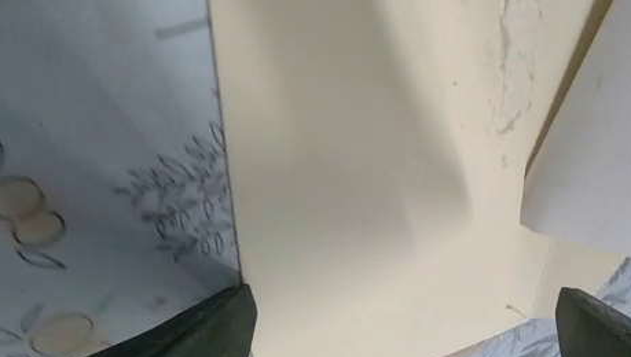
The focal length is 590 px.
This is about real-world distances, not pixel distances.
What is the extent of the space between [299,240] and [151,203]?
38 millimetres

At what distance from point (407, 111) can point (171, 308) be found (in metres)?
0.074

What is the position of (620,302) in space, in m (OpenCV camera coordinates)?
(0.141, 0.057, 0.252)

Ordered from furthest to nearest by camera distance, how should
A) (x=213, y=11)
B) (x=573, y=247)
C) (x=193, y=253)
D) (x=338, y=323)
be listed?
1. (x=573, y=247)
2. (x=338, y=323)
3. (x=193, y=253)
4. (x=213, y=11)

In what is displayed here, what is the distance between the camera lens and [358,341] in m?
0.182

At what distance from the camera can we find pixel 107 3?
0.353 feet

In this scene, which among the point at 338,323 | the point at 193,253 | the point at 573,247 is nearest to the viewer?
the point at 193,253

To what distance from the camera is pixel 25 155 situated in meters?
0.115

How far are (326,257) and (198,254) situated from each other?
1.35 inches

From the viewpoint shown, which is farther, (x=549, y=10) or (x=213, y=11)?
(x=549, y=10)

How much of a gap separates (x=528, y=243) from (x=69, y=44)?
0.482 ft

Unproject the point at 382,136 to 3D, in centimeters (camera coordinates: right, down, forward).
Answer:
(1.7, -1.0, 14.5)

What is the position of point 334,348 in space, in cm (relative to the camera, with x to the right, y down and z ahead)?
(0.6, 5.2, 18.0)

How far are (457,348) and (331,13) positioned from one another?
0.137 metres

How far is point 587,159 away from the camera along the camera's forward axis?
0.538 ft

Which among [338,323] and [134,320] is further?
[338,323]

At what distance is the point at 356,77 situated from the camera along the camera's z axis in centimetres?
13.4

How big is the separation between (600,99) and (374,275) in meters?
0.081

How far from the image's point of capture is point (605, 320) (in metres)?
0.108

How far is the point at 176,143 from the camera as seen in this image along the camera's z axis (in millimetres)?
125

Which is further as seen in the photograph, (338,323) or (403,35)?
(338,323)

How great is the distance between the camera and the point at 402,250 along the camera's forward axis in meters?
0.168

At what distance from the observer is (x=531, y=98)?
0.158m
